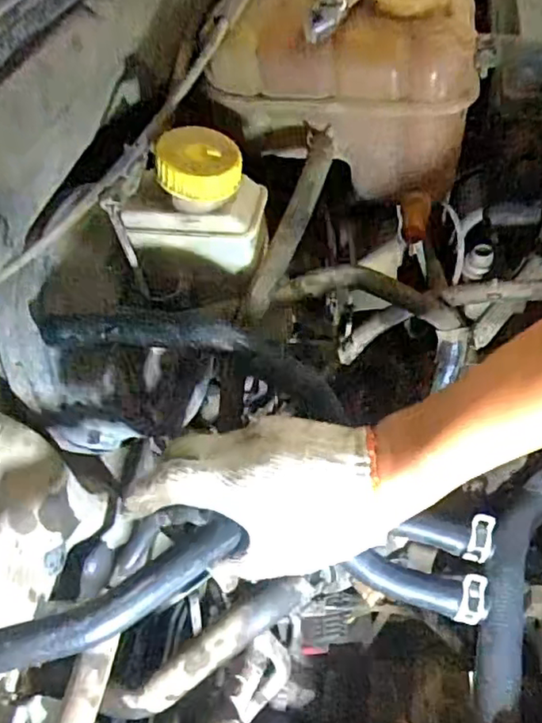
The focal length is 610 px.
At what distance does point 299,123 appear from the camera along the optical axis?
46.2 cm

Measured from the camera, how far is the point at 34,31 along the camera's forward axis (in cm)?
32.8

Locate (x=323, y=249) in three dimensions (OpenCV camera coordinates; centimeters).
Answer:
(5.2, -10.3, 59.5)

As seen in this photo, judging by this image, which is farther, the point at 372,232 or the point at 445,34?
the point at 372,232

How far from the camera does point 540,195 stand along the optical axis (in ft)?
1.67

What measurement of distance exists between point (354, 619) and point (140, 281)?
328 millimetres

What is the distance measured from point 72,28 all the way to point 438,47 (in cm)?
23.1

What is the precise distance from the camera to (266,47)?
16.86 inches

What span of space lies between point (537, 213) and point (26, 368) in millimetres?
423

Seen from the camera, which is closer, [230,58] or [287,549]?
[287,549]

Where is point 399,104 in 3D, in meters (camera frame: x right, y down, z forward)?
(0.090, -0.173, 0.437)

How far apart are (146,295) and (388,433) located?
0.20 metres

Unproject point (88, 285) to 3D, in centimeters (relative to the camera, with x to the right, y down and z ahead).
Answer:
(-12.5, -5.0, 44.5)

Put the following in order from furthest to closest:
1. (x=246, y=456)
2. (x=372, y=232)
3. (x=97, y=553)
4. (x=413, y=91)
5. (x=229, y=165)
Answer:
(x=372, y=232) > (x=97, y=553) > (x=413, y=91) > (x=229, y=165) > (x=246, y=456)

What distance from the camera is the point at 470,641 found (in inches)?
17.30

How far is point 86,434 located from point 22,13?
0.28 m

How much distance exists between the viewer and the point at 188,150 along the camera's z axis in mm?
388

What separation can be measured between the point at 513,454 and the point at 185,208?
0.25m

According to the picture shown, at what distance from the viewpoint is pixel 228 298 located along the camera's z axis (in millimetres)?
434

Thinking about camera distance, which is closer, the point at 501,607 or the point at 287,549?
the point at 287,549

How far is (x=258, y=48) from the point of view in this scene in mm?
429

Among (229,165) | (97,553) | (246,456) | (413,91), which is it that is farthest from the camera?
(97,553)

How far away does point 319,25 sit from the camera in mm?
422
